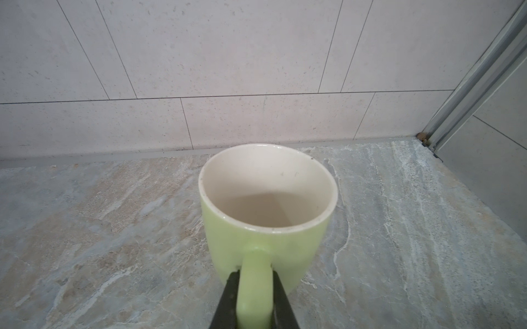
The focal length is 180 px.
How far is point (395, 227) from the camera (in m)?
0.228
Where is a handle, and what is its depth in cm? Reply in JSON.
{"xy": [255, 288], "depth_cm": 7.0}
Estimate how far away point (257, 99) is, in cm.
29.0
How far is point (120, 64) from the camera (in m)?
0.235
